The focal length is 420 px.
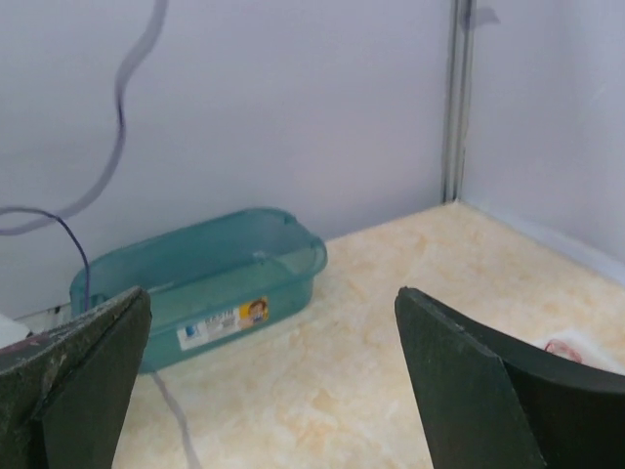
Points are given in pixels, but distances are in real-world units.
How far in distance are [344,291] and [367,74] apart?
15.06 inches

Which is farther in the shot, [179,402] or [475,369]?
[179,402]

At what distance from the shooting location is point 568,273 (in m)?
0.656

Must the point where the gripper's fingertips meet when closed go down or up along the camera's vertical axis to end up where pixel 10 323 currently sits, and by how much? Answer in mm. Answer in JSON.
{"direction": "down", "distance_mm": 64}

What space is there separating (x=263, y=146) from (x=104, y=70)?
26.7 centimetres

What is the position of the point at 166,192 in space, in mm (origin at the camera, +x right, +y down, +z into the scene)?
(-243, -69, 688)

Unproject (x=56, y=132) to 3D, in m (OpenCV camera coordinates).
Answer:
(-0.370, -0.147, 0.584)

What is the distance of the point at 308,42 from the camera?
0.684 m

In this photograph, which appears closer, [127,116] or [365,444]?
[365,444]

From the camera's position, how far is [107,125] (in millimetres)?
609

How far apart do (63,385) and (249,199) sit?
679 mm

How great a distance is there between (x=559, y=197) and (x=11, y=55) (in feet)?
2.762

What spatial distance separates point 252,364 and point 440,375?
1.547 ft

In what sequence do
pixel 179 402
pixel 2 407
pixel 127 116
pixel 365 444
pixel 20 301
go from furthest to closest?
1. pixel 20 301
2. pixel 127 116
3. pixel 179 402
4. pixel 365 444
5. pixel 2 407

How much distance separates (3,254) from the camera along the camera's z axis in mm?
620

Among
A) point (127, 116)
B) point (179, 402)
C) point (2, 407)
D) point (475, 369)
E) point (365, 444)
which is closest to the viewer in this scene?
point (2, 407)

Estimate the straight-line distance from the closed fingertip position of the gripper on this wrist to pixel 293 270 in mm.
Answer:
567

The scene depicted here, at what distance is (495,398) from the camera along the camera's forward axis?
8.5cm

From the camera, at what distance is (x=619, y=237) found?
646mm

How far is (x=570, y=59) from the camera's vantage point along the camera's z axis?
0.632 meters

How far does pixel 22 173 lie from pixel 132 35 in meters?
0.255

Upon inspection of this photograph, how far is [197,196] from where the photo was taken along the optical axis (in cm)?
71.3

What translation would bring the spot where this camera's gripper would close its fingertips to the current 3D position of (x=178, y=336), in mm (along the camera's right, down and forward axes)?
(-158, 108, 377)

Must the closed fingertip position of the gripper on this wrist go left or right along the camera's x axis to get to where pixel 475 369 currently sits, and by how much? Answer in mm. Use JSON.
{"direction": "right", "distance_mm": 49}

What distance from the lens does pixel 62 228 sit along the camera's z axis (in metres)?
0.641

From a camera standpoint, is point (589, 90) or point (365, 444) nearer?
point (365, 444)

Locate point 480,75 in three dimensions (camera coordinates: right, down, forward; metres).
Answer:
(0.305, -0.289, 0.786)
